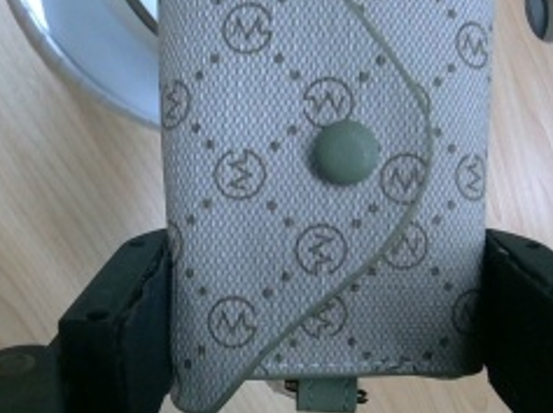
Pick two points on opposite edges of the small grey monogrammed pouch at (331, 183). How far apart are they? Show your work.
Physical span ≈ 5.2 cm
Endpoints: (166, 183), (484, 183)
Span in the image = 484 - 166 = 318 px
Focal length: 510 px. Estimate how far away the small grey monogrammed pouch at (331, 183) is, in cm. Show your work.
Depth = focal length × physical span / span in the image = 510 × 5.2 / 318 = 8.3 cm
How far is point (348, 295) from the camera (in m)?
0.084
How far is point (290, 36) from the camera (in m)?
0.078
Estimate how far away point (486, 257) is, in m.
0.087
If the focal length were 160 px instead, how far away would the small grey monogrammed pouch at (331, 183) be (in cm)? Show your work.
Depth = focal length × physical span / span in the image = 160 × 5.2 / 318 = 2.6 cm
